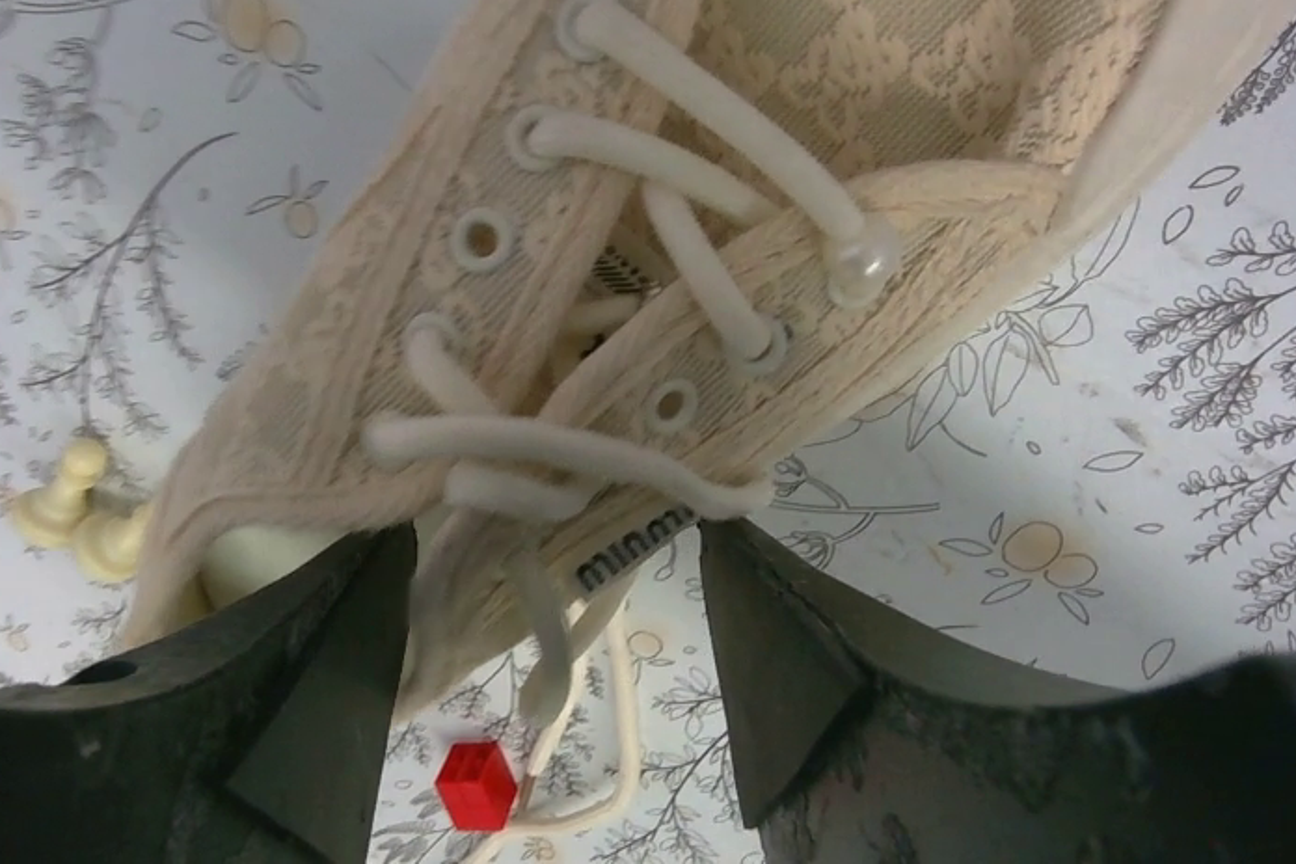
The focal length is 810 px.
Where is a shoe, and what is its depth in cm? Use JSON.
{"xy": [516, 393], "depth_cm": 11.0}
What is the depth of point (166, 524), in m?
0.131
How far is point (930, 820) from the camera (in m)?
0.058
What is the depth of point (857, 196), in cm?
10.2
